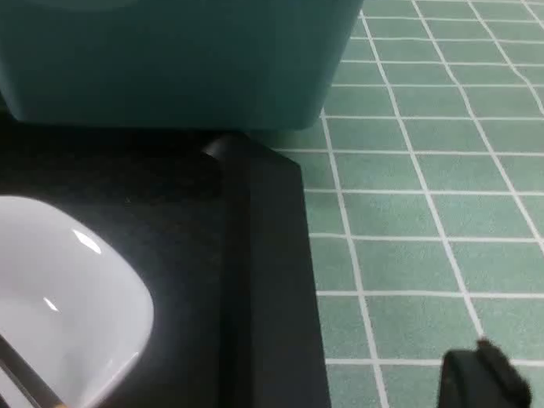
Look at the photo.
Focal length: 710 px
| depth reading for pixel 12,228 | 29.4 centimetres. |
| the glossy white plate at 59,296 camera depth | 28.6 centimetres. |
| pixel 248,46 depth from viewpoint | 35.5 centimetres. |
